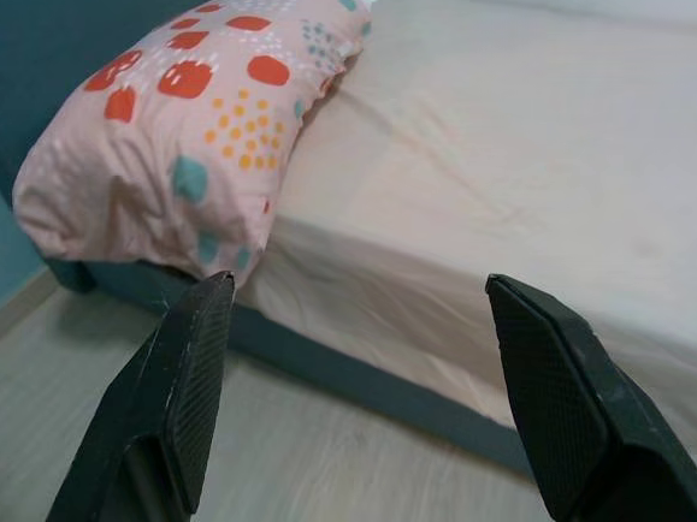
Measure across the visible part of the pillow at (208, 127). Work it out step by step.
True size: about 28.0 cm
Edges: (96, 73), (286, 165)
Apparent size = sqrt((286 - 96)^2 + (165 - 73)^2) = 211 px
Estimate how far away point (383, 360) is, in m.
0.697
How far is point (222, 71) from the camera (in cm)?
61.2
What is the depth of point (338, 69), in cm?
79.5
